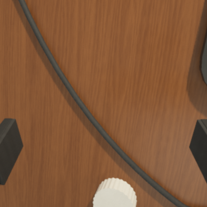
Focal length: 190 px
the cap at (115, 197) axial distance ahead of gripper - 4.2 centimetres
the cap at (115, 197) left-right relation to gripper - Right
